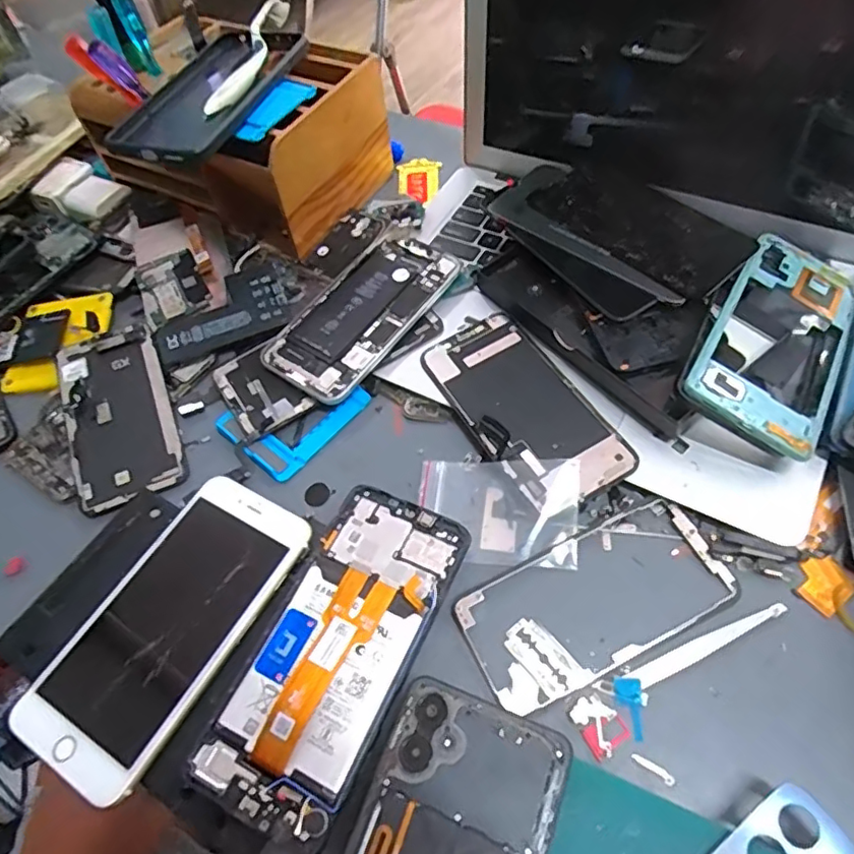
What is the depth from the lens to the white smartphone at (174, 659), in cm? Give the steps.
Edges: (258, 493), (56, 775)
True size across the line of sight ≈ 18.1 cm
Size in the image = sqrt((258 - 56)^2 + (775 - 493)^2) = 347 px
Focal length ≈ 590 px
Distance from the camera = focal length * true size / size in the image = 590 * 18.1 / 347 = 30.8 cm
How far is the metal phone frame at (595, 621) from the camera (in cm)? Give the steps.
Edges: (478, 666), (706, 543)
True size across the line of sight ≈ 13.7 cm
Size in the image = sqrt((706 - 478)^2 + (666 - 543)^2) = 259 px
Distance from the camera = focal length * true size / size in the image = 590 * 13.7 / 259 = 31.2 cm
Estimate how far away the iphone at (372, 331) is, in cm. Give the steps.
Edges: (292, 386), (430, 248)
True size across the line of sight ≈ 13.9 cm
Size in the image = sqrt((430 - 292)^2 + (386 - 248)^2) = 195 px
Distance from the camera = focal length * true size / size in the image = 590 * 13.9 / 195 = 42.1 cm
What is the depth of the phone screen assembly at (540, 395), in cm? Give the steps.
Edges: (452, 335), (596, 492)
True size across the line of sight ≈ 13.3 cm
Size in the image = sqrt((596 - 452)^2 + (492 - 335)^2) = 213 px
Distance from the camera = focal length * true size / size in the image = 590 * 13.3 / 213 = 36.8 cm
